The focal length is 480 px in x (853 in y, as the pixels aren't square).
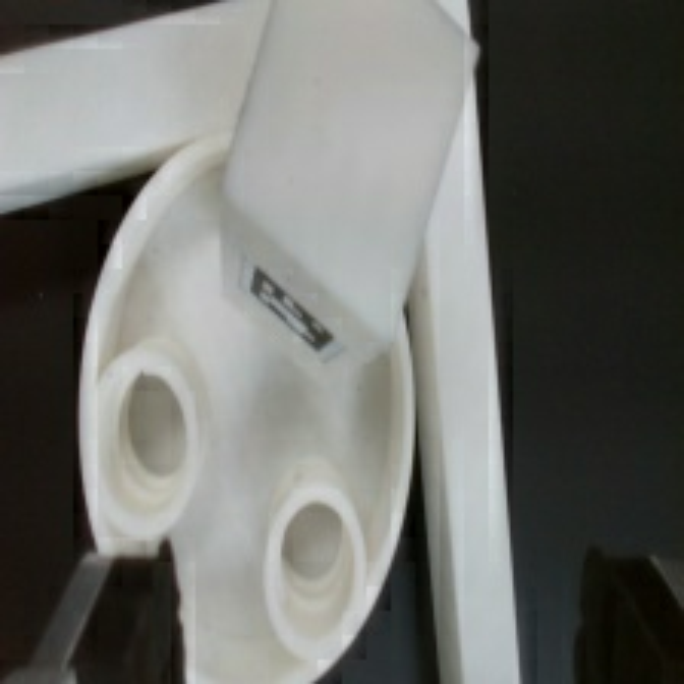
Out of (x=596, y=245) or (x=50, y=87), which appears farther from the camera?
(x=596, y=245)

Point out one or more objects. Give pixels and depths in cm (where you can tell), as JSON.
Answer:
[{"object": "seat", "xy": [215, 291]}, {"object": "tagged leg", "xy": [343, 172], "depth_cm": 9.0}]

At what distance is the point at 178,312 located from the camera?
16.2cm

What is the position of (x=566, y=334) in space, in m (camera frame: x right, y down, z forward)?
(0.087, -0.001, 0.192)

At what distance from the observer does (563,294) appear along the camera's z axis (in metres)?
0.191

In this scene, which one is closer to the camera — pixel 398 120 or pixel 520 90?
pixel 398 120

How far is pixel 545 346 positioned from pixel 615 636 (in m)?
0.122

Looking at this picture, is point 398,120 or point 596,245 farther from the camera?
point 596,245

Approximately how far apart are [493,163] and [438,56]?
0.331 feet

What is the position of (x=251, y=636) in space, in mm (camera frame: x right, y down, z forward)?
(-32, 57, 164)

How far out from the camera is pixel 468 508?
0.158 metres

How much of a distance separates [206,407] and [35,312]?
0.060 metres

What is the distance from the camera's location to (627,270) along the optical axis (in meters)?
0.194

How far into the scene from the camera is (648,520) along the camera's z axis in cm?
20.2

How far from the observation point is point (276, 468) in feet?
0.556

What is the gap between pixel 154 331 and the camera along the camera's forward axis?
0.530 feet

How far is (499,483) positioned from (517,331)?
4.5 cm

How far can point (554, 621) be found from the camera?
0.651ft
